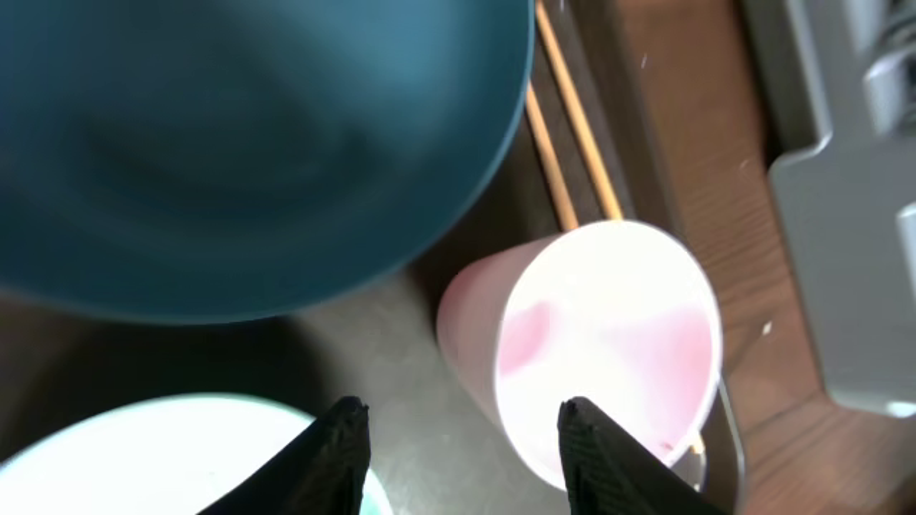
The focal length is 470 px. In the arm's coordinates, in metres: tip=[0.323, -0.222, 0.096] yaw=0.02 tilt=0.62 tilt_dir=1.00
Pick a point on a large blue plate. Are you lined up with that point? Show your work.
Large blue plate: pixel (252, 143)
Where the gripper would land if it went straight down: (367, 349)
Offset right in the image ≈ -0.045 m
Offset up in the image ≈ 0.080 m
Image right, in the arm's axes = (cos(yaw), sin(yaw)) = (cos(0.02), sin(0.02)) = (1.000, 0.020)
Image up, in the arm's axes = (-sin(yaw), cos(yaw)) = (-0.020, 1.000)
Move = offset right · image right + offset up · image up = -0.045 · (1.000, 0.020) + 0.080 · (-0.020, 1.000) = (-0.047, 0.079) m
New position = tip + move = (0.323, -0.222) + (-0.047, 0.079) = (0.276, -0.143) m
Length of the move = √((-0.047)² + 0.079²) = 0.092 m
Lined up (within 0.02 m)? 0.092 ≥ 0.02, so no
